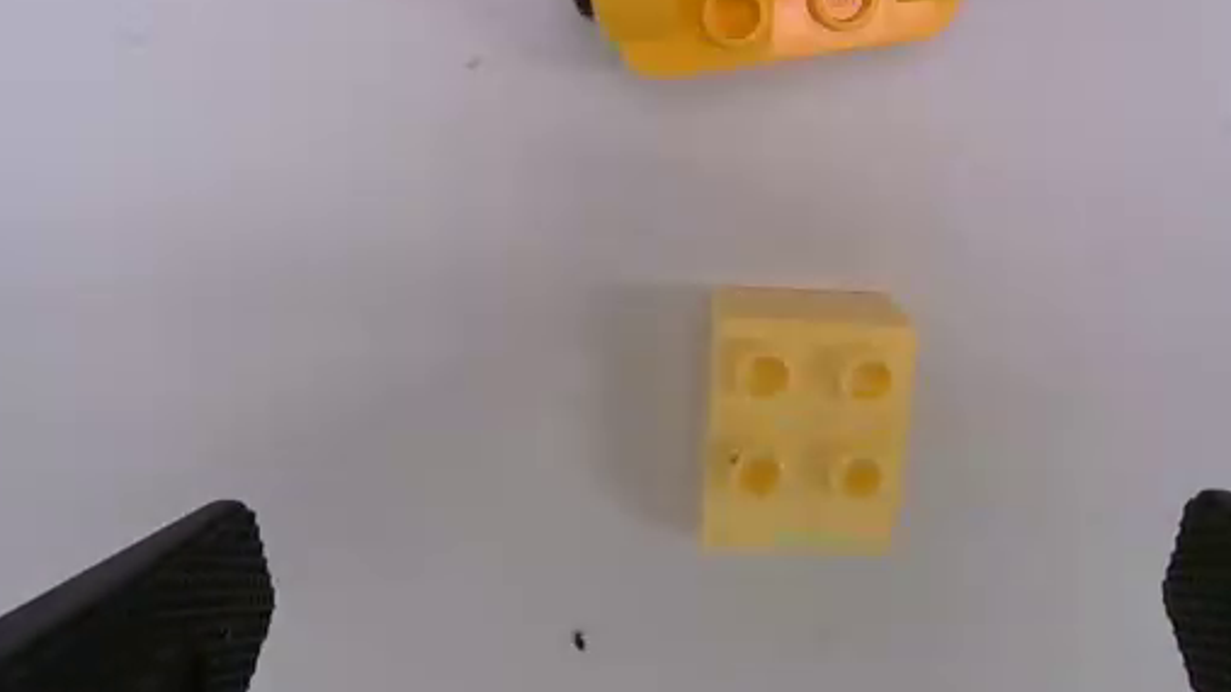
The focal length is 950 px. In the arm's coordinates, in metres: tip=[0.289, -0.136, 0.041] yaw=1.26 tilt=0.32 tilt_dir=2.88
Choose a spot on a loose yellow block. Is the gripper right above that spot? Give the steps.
Loose yellow block: at (807, 421)
Going straight down, the gripper lands at: (726, 387)
Gap right in the image: about 0.012 m
Gap up in the image: about -0.006 m
Image right, in the arm's axes = (cos(yaw), sin(yaw)) = (cos(1.26), sin(1.26)) = (0.306, 0.952)
Image up, in the arm's axes = (-sin(yaw), cos(yaw)) = (-0.952, 0.306)
Move = gap right * image right + gap up * image up = 0.012 * (0.306, 0.952) + (-0.006) * (-0.952, 0.306) = (0.009, 0.010) m
New position = tip + move = (0.289, -0.136) + (0.009, 0.010) = (0.298, -0.126) m
Distance to move = sqrt(0.009^2 + 0.010^2) = 0.013 m
Lined up (within 0.02 m)? 0.013 < 0.02, so yes
